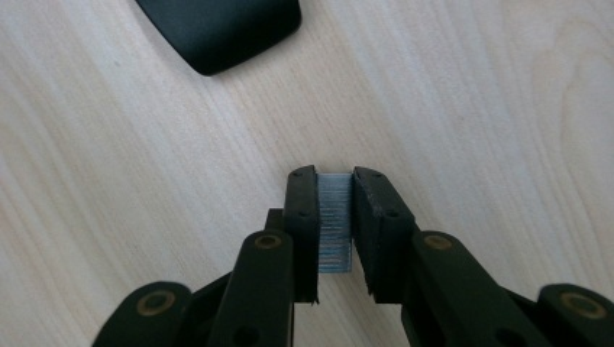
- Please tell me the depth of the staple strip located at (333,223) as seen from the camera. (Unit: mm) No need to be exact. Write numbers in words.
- Ninety-three millimetres
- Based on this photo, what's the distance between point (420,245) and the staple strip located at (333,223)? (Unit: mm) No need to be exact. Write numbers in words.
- Twenty-nine millimetres
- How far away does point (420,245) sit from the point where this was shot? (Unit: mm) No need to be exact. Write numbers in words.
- Sixty-nine millimetres
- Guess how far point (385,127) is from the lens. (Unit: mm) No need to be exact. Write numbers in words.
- One hundred eleven millimetres
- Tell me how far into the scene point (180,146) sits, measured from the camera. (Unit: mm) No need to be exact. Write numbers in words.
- One hundred fourteen millimetres
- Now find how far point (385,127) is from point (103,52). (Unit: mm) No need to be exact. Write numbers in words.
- One hundred three millimetres
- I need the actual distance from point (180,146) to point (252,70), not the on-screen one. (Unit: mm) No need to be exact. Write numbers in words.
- Thirty-eight millimetres
